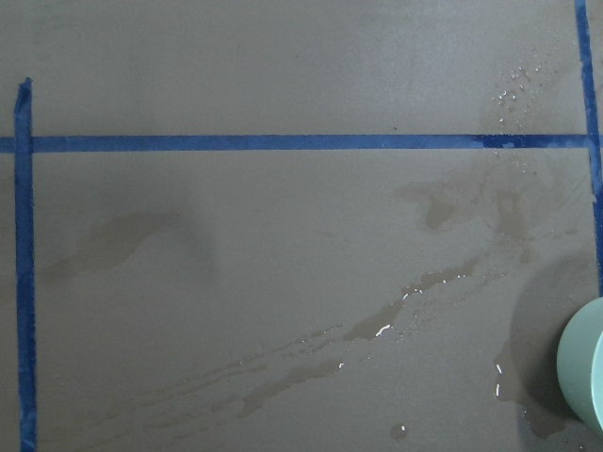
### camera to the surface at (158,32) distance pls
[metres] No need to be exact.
Approx. 0.28 metres

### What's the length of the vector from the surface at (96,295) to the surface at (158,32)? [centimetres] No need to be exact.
Approx. 17 centimetres

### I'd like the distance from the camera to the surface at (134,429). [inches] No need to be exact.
Approx. 11 inches

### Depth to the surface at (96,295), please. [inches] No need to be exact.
Approx. 11 inches

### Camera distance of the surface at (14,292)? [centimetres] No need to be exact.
Approx. 26 centimetres

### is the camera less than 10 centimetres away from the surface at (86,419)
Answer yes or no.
No

